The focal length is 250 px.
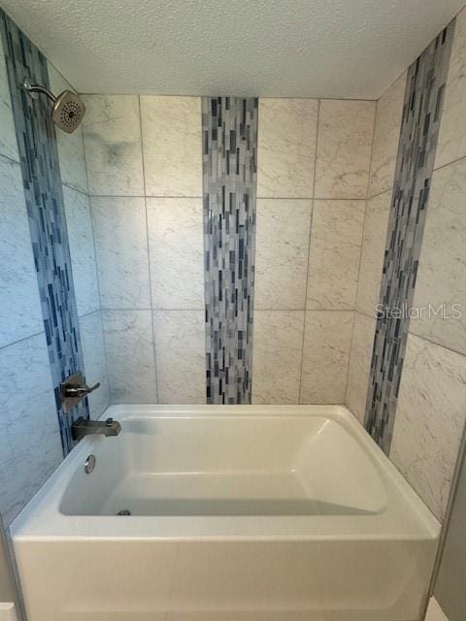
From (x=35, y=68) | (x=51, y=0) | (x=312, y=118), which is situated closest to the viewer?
(x=51, y=0)

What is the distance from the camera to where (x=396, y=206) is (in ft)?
3.28

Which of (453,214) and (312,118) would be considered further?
(312,118)

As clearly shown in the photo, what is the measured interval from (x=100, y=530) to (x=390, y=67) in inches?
72.7

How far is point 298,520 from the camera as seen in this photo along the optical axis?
31.5 inches

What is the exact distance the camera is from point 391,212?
103cm

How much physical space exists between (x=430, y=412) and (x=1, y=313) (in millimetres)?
1329

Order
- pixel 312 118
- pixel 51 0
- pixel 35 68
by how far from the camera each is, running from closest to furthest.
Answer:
1. pixel 51 0
2. pixel 35 68
3. pixel 312 118

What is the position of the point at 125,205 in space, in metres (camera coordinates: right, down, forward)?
(-0.51, -0.50, 1.20)

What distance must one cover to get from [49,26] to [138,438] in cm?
166

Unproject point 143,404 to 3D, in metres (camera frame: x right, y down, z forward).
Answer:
(-0.50, 0.52, 1.41)

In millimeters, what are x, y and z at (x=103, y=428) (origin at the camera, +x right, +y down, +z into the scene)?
(-573, 521, 1127)

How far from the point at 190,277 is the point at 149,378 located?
0.59 meters

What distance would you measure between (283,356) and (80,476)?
3.40 ft

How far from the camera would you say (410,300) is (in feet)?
3.02

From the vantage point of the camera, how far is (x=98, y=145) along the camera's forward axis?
1156 millimetres

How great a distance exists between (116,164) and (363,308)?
53.0 inches

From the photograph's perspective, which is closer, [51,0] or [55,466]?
[51,0]

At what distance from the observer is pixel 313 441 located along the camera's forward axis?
136 cm

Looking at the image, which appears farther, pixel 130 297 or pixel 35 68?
pixel 130 297

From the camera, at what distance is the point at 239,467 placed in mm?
1410

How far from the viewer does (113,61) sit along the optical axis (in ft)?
3.01

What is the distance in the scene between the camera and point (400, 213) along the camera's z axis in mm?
979
